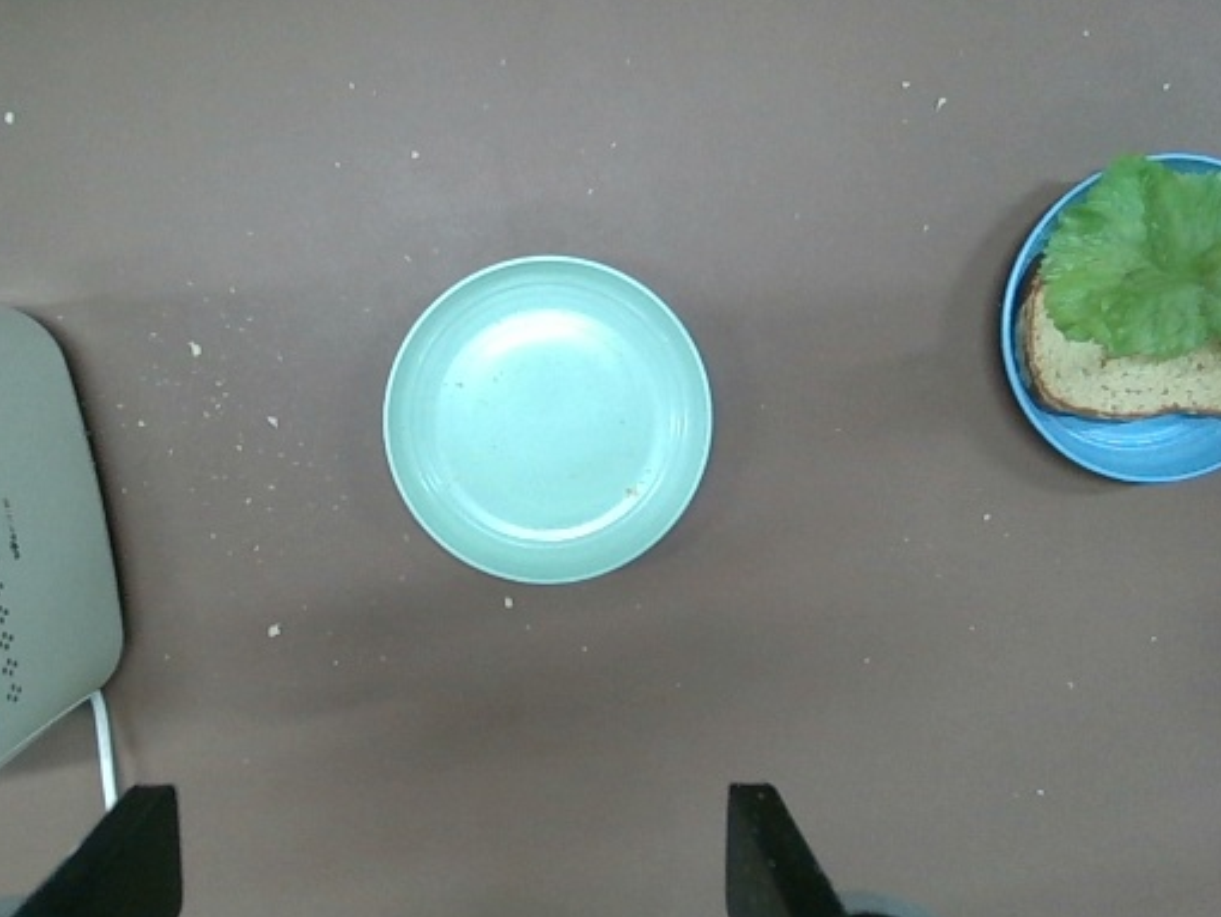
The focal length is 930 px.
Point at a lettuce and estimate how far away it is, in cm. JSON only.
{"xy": [1155, 269], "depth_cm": 54.4}
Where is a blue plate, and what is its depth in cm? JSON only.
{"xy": [1164, 448], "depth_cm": 57.9}
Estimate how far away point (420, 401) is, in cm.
57.3
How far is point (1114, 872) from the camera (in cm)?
62.3
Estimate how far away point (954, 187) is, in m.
0.575
